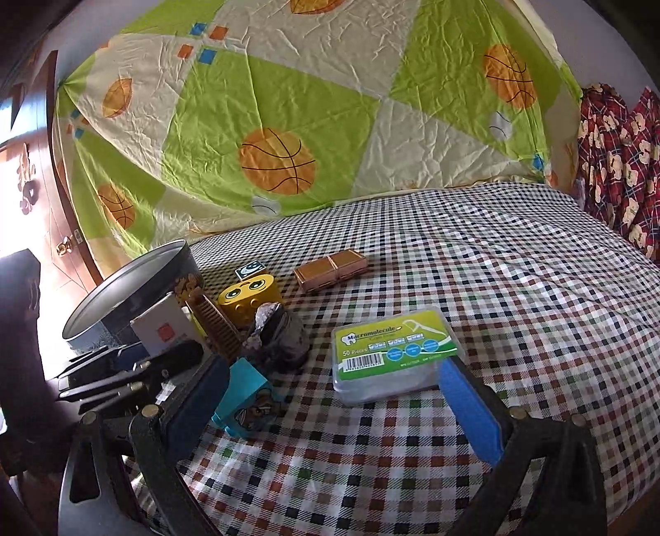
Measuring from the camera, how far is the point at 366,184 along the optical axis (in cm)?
49.6

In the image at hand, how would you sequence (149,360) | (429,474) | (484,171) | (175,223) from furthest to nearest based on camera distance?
(175,223), (484,171), (149,360), (429,474)

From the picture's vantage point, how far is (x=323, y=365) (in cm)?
17.7

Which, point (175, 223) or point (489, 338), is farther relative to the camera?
point (175, 223)

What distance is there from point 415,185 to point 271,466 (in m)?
0.527

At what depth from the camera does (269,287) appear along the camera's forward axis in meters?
0.235

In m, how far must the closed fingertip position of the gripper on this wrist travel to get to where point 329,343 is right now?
0.067

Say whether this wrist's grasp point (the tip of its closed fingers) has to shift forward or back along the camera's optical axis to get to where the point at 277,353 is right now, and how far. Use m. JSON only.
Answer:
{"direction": "forward", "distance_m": 0.041}

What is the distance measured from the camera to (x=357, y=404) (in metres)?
0.143

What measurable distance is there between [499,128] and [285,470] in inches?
24.94

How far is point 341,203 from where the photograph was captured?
20.75 inches

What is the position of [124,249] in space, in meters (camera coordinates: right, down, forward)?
(-0.667, -0.111, 0.602)

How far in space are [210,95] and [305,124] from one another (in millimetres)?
227

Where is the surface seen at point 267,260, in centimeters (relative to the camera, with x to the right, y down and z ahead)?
(-10.0, -3.6, 37.5)

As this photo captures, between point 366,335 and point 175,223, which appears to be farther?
point 175,223

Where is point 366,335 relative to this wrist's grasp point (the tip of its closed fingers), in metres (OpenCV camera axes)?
(0.020, -0.004, 0.029)

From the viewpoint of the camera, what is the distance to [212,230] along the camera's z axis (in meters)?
0.587

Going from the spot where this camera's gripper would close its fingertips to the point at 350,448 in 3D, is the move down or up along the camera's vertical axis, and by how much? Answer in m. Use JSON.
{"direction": "down", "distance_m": 0.055}

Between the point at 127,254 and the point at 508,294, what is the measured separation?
3.059 ft

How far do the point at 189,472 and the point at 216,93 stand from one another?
1.991 ft

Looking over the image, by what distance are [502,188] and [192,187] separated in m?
0.691

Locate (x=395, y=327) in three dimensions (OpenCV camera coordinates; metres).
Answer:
(0.040, 0.028, 0.158)

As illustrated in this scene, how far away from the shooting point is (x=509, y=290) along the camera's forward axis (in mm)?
189

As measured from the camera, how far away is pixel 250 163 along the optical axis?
0.470 metres

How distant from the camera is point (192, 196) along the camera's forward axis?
0.526m

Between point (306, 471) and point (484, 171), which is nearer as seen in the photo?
point (306, 471)

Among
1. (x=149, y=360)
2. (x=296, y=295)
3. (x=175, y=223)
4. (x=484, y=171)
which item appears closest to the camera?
(x=149, y=360)
